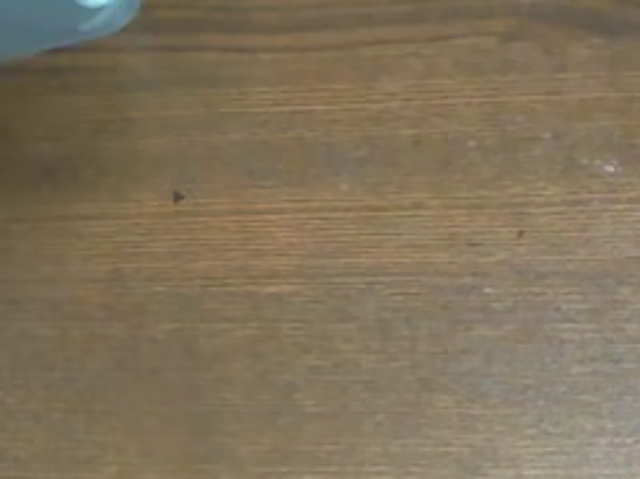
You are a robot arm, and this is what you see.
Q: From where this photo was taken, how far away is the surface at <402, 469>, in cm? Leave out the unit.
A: 32.3
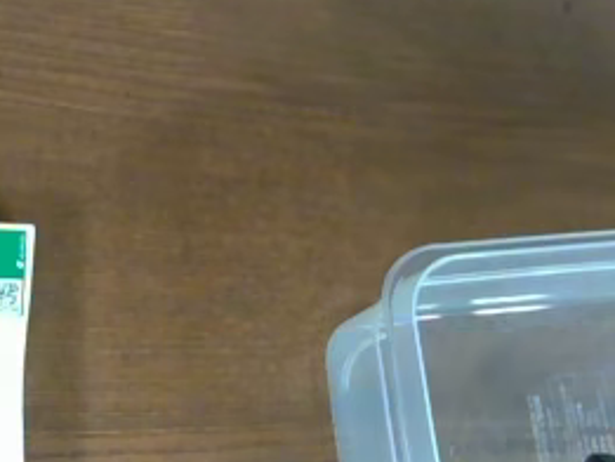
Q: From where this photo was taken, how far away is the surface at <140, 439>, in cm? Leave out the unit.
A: 29.8
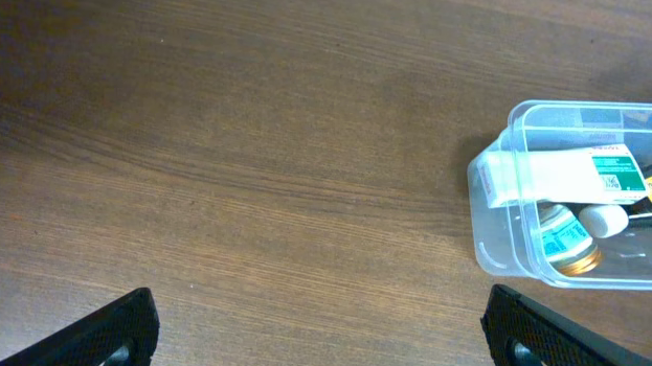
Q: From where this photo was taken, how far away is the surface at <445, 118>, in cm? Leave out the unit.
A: 35.1
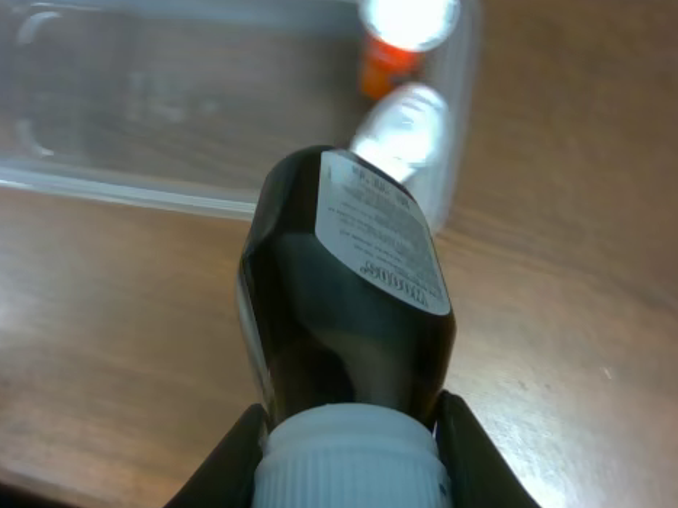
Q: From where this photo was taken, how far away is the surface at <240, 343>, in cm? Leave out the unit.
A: 37.1
